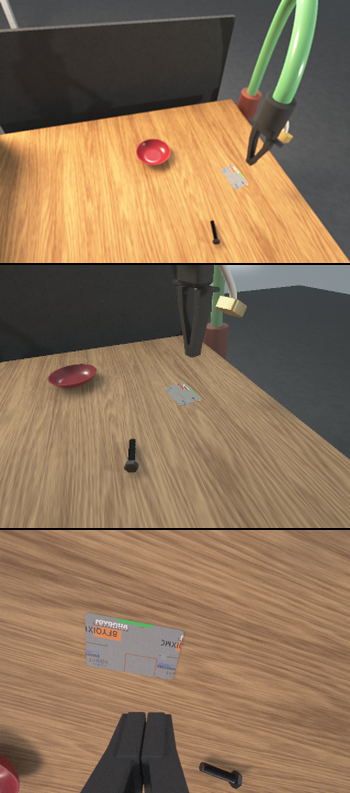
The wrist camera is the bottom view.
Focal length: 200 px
Depth reading at the bolt near (222, 774)? In cm, please. Roughly is fine.
Answer: Roughly 27 cm from the viewpoint.
How far does the bolt near (222, 774) sit from the card near (132, 646)? In cm, please. Roughly is fine.
Answer: ~21 cm
Could you tell me how far apart the spot at pixel (245, 546) and the spot at pixel (296, 627) really are? In cm, please. Roughly is fine.
Answer: About 8 cm apart.
What is the direct line distance between the spot at pixel (341, 572) and the spot at pixel (334, 535)? In cm, please. Roughly is fine.
Answer: Roughly 3 cm in a straight line.
Estimate the distance between the camera and the card near (132, 646). In cm, please. Roughly is fine.
Answer: It's roughly 19 cm from the lens.
what's the gap in depth from the spot at pixel (245, 546) to the spot at pixel (192, 741)
In cm, please. Roughly is fine.
Answer: Roughly 11 cm farther from the camera.
